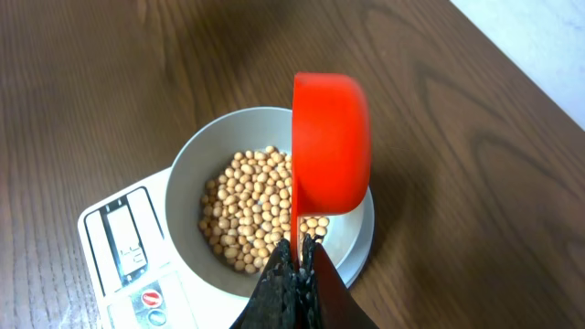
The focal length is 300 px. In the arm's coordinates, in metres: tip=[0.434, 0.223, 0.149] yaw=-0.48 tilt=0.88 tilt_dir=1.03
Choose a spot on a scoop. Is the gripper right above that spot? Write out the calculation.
Scoop: pixel (332, 140)
Where the gripper would land: (275, 290)
Gap right in the image ≈ 0.014 m
Gap up in the image ≈ 0.045 m
Image right, in the arm's axes = (cos(yaw), sin(yaw)) = (cos(-0.48), sin(-0.48)) = (0.887, -0.462)
Image up, in the arm's axes = (-sin(yaw), cos(yaw)) = (0.462, 0.887)
Move = gap right × image right + gap up × image up = 0.014 × (0.887, -0.462) + 0.045 × (0.462, 0.887) = (0.033, 0.033) m
Target = tip + move = (0.434, 0.223) + (0.033, 0.033) = (0.467, 0.256) m
Length of the move = √(0.033² + 0.033²) = 0.047 m
Lined up (within 0.02 m)? 0.047 ≥ 0.02, so no
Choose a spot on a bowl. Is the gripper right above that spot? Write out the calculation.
Bowl: pixel (252, 128)
Where the gripper would land: (275, 290)
Gap right in the image ≈ -0.021 m
Gap up in the image ≈ 0.104 m
Image right, in the arm's axes = (cos(yaw), sin(yaw)) = (cos(-0.48), sin(-0.48)) = (0.887, -0.462)
Image up, in the arm's axes = (-sin(yaw), cos(yaw)) = (0.462, 0.887)
Move = gap right × image right + gap up × image up = -0.021 × (0.887, -0.462) + 0.104 × (0.462, 0.887) = (0.029, 0.102) m
Target = tip + move = (0.434, 0.223) + (0.029, 0.102) = (0.463, 0.325) m
Length of the move = √(0.029² + 0.102²) = 0.106 m
Lined up (within 0.02 m)? 0.106 ≥ 0.02, so no
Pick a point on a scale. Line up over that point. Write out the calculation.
Scale: pixel (153, 295)
Where the gripper would land: (275, 290)
Gap right in the image ≈ -0.089 m
Gap up in the image ≈ -0.005 m
Image right, in the arm's axes = (cos(yaw), sin(yaw)) = (cos(-0.48), sin(-0.48)) = (0.887, -0.462)
Image up, in the arm's axes = (-sin(yaw), cos(yaw)) = (0.462, 0.887)
Move = gap right × image right + gap up × image up = -0.089 × (0.887, -0.462) + (-0.005) × (0.462, 0.887) = (-0.081, 0.037) m
Target = tip + move = (0.434, 0.223) + (-0.081, 0.037) = (0.353, 0.260) m
Length of the move = √((-0.081)² + 0.037²) = 0.089 m
Lined up already (within 0.02 m)? 0.089 ≥ 0.02, so no
